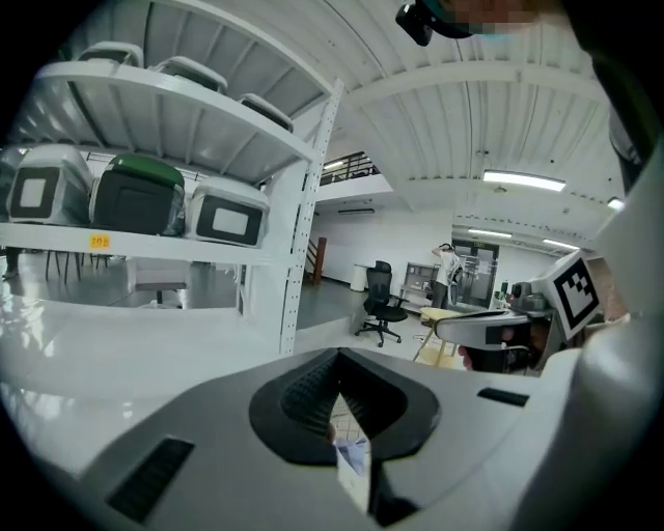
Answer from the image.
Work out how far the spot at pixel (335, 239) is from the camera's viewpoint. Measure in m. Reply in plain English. The camera sees the spot at pixel (335, 239) at a depth of 5.48m.
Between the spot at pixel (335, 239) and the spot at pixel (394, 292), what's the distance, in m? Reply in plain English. A straight line from the spot at pixel (335, 239) to the spot at pixel (394, 292) would be 2.73m long.
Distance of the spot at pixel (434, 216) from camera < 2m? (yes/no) No
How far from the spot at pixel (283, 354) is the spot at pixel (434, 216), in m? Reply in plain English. The straight-line distance between the spot at pixel (434, 216) and the spot at pixel (283, 354) is 4.41m.
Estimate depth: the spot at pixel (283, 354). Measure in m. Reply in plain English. The spot at pixel (283, 354) lies at roughly 0.59m from the camera.
